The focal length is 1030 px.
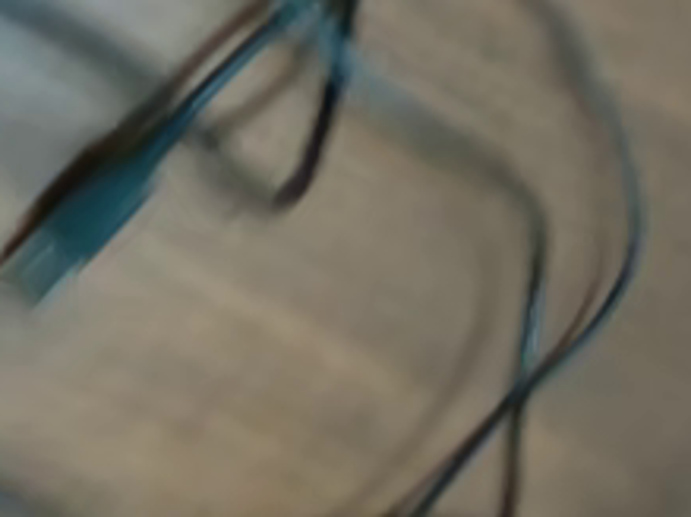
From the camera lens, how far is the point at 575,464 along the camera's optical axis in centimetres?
37.1

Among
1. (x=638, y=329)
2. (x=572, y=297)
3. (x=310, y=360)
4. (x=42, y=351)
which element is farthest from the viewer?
(x=638, y=329)

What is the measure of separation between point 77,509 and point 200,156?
0.301 feet

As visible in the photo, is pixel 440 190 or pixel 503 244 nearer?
pixel 440 190

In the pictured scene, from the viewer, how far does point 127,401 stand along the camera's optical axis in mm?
247

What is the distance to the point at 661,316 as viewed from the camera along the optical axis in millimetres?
377

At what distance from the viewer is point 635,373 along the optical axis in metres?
0.377

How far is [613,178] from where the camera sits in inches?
13.35

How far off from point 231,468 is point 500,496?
0.113m

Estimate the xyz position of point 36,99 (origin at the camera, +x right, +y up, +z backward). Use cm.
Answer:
(-6.6, 3.4, -21.2)

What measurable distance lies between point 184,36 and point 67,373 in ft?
0.271

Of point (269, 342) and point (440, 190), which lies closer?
point (269, 342)

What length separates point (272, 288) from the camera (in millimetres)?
266

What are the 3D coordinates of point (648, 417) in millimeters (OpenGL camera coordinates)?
(109, -58, -390)

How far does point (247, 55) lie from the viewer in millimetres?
242

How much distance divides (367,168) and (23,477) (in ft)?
0.386

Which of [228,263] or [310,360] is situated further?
[310,360]

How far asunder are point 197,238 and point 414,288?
76mm

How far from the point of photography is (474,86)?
0.953 ft

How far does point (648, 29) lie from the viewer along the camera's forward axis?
330 mm

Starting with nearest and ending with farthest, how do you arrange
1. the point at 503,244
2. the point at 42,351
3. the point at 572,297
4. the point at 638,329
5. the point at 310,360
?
the point at 42,351
the point at 310,360
the point at 503,244
the point at 572,297
the point at 638,329

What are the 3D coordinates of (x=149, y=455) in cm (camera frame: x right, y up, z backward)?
(-5.0, -5.0, -25.6)

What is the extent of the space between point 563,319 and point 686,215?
0.209 ft
